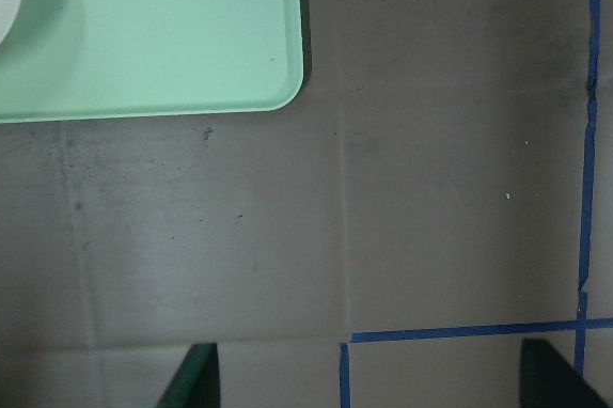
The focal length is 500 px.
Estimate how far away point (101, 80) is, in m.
0.44
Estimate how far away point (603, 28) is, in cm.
44.4
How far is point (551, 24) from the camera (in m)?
0.44
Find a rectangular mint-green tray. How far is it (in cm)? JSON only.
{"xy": [151, 16], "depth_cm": 42.8}
